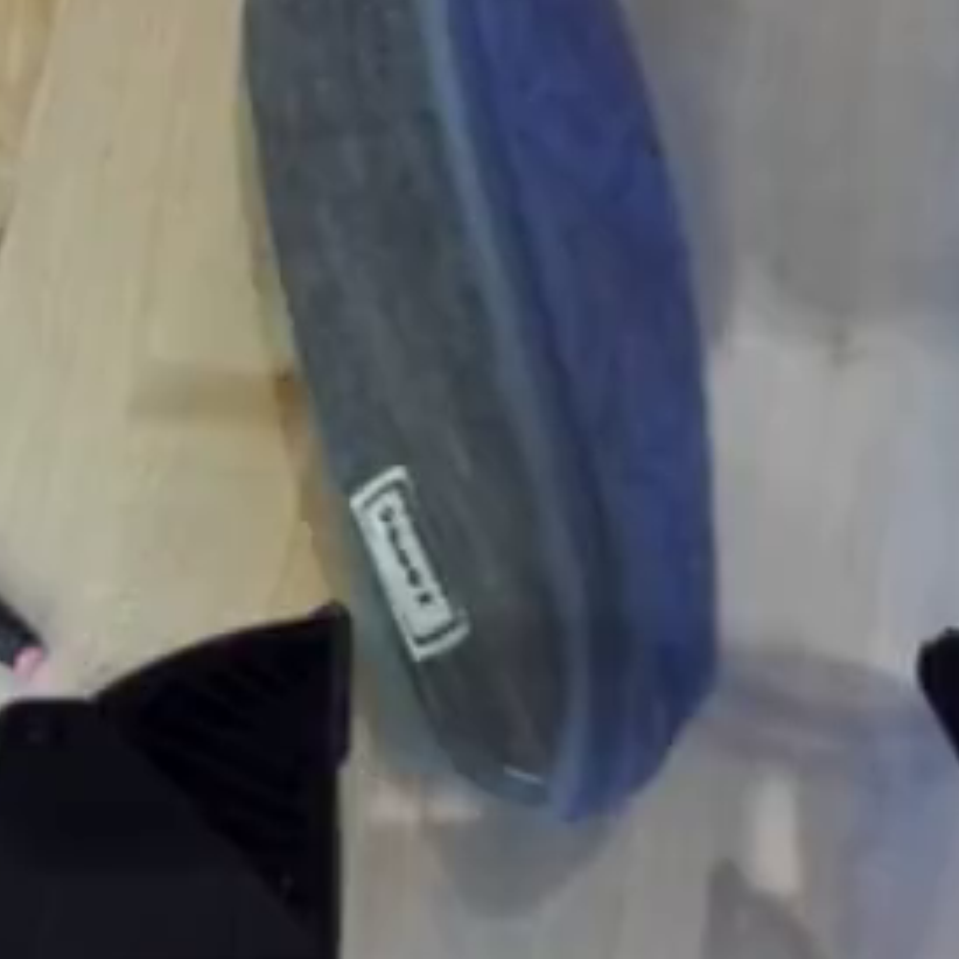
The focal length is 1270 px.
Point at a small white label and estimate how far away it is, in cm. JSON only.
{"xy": [428, 617], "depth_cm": 24.1}
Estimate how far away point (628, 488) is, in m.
0.222
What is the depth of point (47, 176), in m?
0.327
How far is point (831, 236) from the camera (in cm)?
31.3
